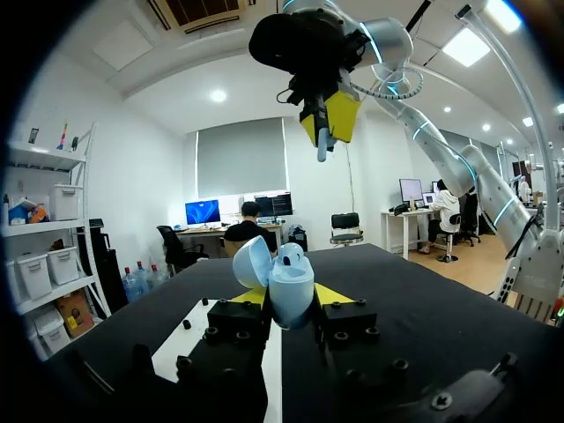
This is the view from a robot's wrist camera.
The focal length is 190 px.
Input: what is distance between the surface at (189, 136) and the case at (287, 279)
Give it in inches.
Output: 144.2 inches.
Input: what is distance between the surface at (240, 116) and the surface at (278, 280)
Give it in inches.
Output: 123.2 inches.
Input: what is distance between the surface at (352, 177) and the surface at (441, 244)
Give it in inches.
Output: 74.0 inches.
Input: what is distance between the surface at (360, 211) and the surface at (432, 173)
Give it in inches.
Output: 64.9 inches.
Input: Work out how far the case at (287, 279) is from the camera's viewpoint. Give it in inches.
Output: 3.4 inches.
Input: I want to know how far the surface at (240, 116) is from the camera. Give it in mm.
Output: 2632 millimetres.
